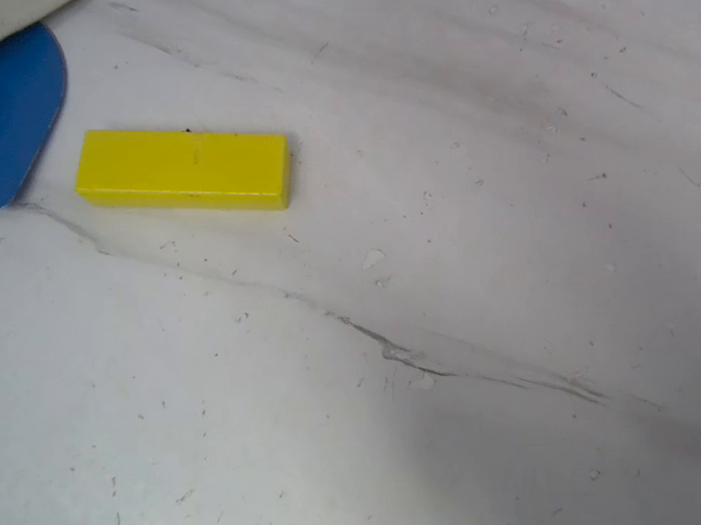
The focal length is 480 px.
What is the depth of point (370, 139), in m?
0.24
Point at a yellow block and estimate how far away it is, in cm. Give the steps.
Pixel: (139, 167)
Opposite edges: (79, 167), (287, 172)
Size in the image = √((287 − 79)² + (172 − 167)²) = 208 px
Real size ≈ 9.4 cm
Distance from the camera = focal length × real size ÷ size in the image = 480 × 9.4 ÷ 208 = 21.7 cm
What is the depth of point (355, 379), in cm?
20.4
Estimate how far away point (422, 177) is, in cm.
23.1
